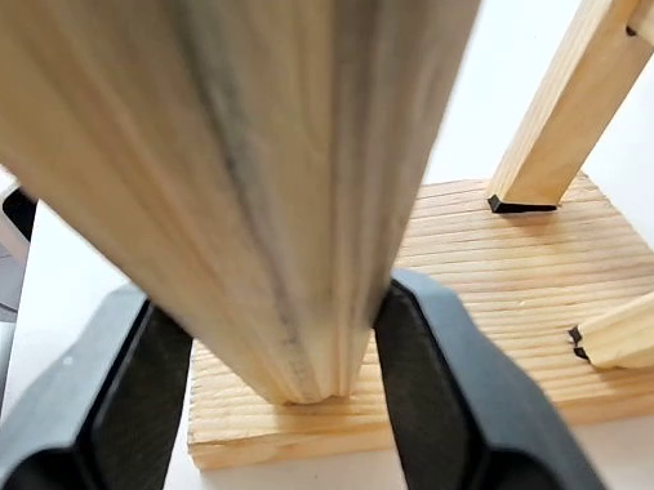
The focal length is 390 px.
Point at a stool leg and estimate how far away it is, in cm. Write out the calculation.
Position in the image: (597, 63)
Edges: (564, 39), (633, 81)
Size in pixels = √((633 - 564)² + (81 - 39)²) = 81 px
Physical size ≈ 3.5 cm
Depth = focal length · physical size / size in pixels = 390 · 3.5 / 81 = 16.9 cm
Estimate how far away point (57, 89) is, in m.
0.042
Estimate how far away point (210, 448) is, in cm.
15.4
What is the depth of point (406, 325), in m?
0.074
